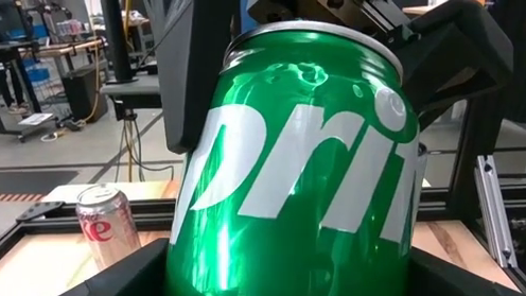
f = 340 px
Question: would the green Sprite can at (293, 224) travel farther from the camera or closer to it on its way to the red-lettered can at (102, 210)?
Answer: farther

Question: Which horizontal side of the robot's hand does the red-lettered can at (102, 210) occupy in the photo?
Answer: left

Question: In the camera view, which way is the green Sprite can at (293, 224) from the red-lettered can at (102, 210): left or right?
Answer: right

